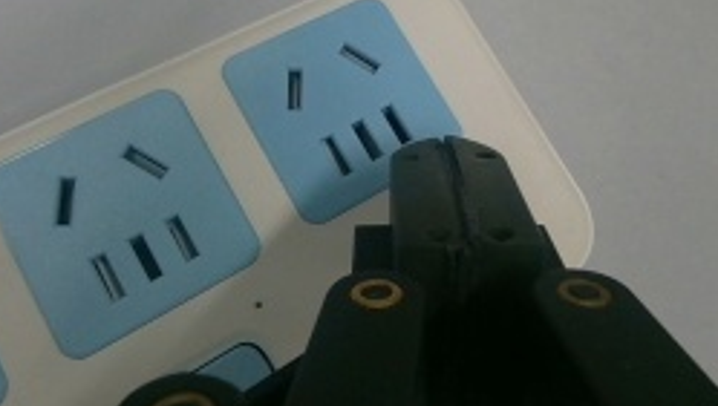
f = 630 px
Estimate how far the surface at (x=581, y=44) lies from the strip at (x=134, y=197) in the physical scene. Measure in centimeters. My estimate is 11.6 cm.
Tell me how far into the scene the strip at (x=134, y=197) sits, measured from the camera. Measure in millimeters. Roughly 106 mm.
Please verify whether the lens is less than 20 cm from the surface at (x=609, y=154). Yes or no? Yes
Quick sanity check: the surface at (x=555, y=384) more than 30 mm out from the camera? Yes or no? Yes
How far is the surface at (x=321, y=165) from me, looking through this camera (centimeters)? I'd estimate 11.2 cm.
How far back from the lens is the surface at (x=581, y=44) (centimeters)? Depth: 15.8 cm.
